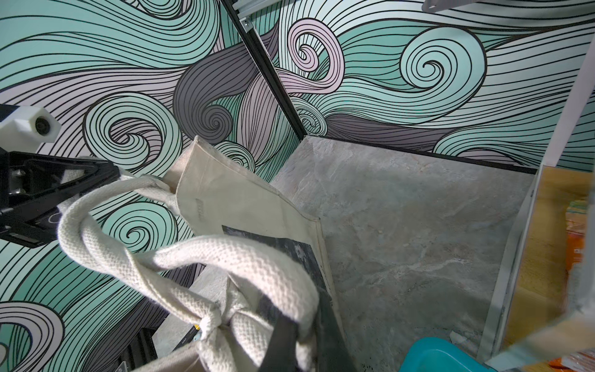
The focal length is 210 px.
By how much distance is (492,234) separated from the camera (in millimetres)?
359

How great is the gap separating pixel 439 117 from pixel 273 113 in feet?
1.58

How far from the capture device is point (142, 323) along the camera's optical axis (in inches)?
22.28

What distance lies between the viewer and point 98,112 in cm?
41.6

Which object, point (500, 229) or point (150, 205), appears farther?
point (150, 205)

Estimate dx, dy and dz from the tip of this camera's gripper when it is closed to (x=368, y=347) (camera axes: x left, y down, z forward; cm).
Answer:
(-10.5, 20.1, 24.6)

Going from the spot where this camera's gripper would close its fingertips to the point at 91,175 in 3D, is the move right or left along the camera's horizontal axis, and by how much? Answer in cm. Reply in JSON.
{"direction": "left", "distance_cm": 22.9}

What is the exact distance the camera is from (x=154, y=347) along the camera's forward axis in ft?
1.71

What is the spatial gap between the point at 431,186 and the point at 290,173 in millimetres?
393

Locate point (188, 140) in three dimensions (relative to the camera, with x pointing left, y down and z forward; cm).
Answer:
(30.3, -10.4, 54.3)

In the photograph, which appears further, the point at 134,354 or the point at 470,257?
the point at 134,354

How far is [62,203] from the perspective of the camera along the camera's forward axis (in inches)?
8.28

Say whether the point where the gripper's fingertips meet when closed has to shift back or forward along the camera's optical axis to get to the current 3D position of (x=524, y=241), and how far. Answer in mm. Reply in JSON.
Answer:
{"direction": "forward", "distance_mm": 115}

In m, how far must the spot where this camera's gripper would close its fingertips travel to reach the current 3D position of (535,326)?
0.21

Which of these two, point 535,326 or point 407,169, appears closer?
point 535,326

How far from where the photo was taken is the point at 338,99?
1.932 ft

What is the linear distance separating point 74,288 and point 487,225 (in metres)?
0.84

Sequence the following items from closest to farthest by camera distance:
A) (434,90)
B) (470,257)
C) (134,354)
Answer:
(470,257) < (434,90) < (134,354)

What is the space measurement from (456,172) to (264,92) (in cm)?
56.1

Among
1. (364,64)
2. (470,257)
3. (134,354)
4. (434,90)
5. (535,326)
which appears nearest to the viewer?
(535,326)

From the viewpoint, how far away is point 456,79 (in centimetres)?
38.6

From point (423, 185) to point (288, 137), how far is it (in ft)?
1.59

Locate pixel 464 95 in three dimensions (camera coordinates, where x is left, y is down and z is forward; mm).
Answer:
(-303, -156, 398)

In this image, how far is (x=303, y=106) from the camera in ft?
2.29

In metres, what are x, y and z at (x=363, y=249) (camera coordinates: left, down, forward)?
(-0.122, 0.131, 0.439)

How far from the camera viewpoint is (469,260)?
13.84 inches

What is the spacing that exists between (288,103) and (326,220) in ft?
1.34
